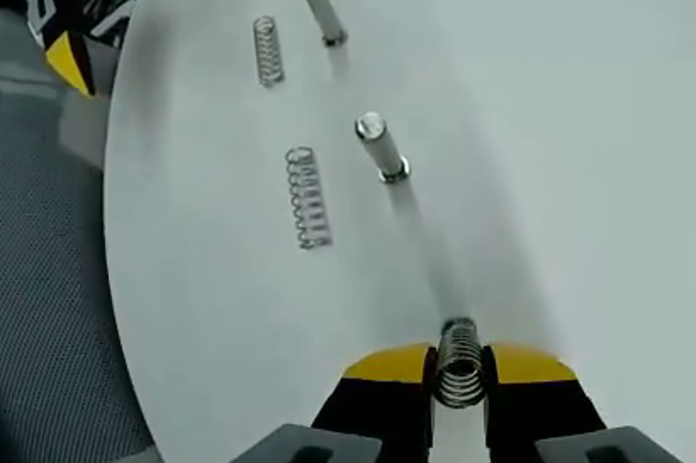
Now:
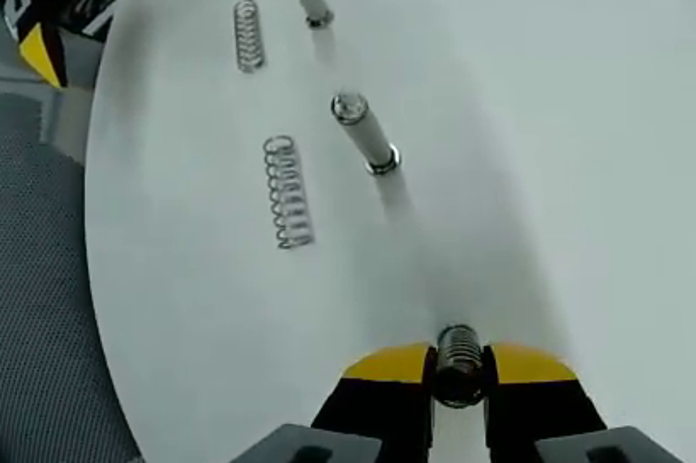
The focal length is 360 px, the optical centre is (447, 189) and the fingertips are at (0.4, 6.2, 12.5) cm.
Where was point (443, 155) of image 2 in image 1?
[449, 164]
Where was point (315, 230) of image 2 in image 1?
[332, 233]
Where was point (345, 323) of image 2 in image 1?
[357, 323]
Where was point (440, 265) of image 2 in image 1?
[445, 268]
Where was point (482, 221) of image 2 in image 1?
[484, 226]
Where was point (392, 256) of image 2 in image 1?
[402, 259]
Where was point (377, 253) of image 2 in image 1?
[387, 256]
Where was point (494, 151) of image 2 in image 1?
[494, 163]
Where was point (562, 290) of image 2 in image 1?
[556, 294]
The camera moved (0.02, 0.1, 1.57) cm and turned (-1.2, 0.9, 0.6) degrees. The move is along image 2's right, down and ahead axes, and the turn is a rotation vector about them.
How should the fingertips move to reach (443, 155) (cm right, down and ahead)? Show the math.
Match in image 1: (449, 164)
Lens distortion: small
With the camera's turn undone = (449, 164) rotated by (1.2, -0.9, -0.6) degrees = (443, 156)
Parallax in y = 156 - 155 = 1 px, too small to triangulate
Depth by eye ≈ 16.3 cm
Right of the camera = (x - centre x) × depth / focal length = (443 - 447) × 16.3 / 360 = -0.2 cm
Down from the camera = (y - centre y) × depth / focal length = (155 - 189) × 16.3 / 360 = -1.5 cm
Offset = (right, down, depth) - fingertips = (-0.2, -1.5, 16.3) - (0.4, 6.2, 12.5) = (-0.6, -7.7, 3.8) cm
Would the fingertips close on that exact spot? no
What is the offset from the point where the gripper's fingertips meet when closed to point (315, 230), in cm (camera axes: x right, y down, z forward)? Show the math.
Match in image 1: (332, 233)
Lens distortion: too large to triangulate
Depth by eye ≈ 15.6 cm
Right of the camera ≈ -6.1 cm
Down from the camera ≈ 1.9 cm
Offset = (right, down, depth) - fingertips = (-6.1, 1.9, 15.6) - (0.4, 6.2, 12.5) = (-6.5, -4.3, 3.1) cm
Would the fingertips close on that exact spot? no
